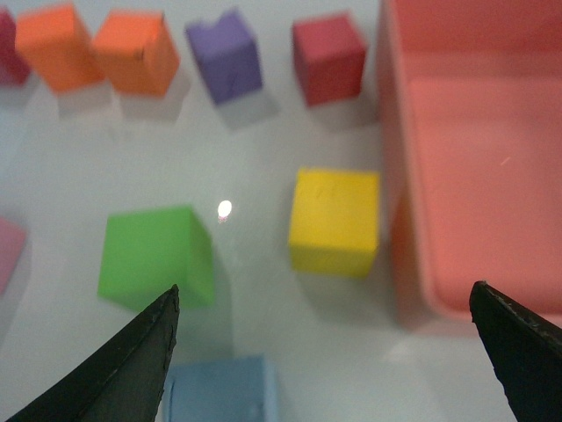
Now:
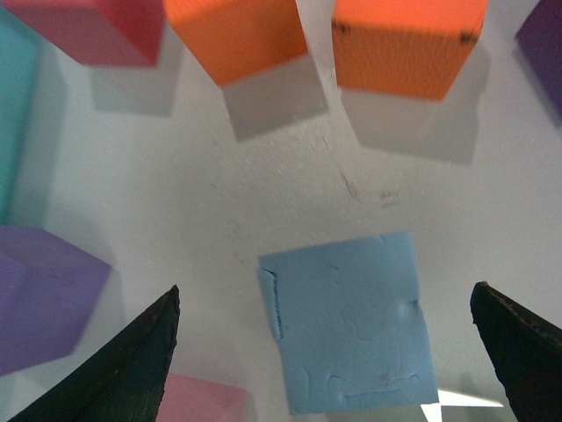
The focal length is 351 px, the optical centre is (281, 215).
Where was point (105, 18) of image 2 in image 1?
out of view
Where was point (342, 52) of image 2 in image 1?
[107, 67]
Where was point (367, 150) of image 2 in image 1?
[128, 119]
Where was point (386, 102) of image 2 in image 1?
[142, 100]
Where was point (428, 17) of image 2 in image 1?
[129, 47]
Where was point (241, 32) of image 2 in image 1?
[62, 59]
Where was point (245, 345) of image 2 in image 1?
[38, 212]
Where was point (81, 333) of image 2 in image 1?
out of view
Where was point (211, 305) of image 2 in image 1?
[23, 194]
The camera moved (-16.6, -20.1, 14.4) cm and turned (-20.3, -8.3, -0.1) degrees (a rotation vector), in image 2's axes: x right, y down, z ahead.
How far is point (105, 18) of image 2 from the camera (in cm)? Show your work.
In image 1: out of view, so can't triangulate
Depth by eye ≈ 19.0 cm
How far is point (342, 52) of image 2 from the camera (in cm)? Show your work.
In image 1: (107, 67)
Lens distortion: small
With the camera's turn undone = (107, 67) rotated by (20.3, 8.3, 0.1) degrees = (133, -96)
Disparity in x = 133 − 342 = -209 px
Pixels from centre = 133 − 281 = -148 px
Depth = (focal length × move right − pixels from centre × move ahead) ÷ disparity = (351 × (-16.6) − (-148) × 14.4) ÷ (-209) = (-5826.6 − (-2131.2)) ÷ (-209) = -3695.4 ÷ (-209) = 17.7 cm
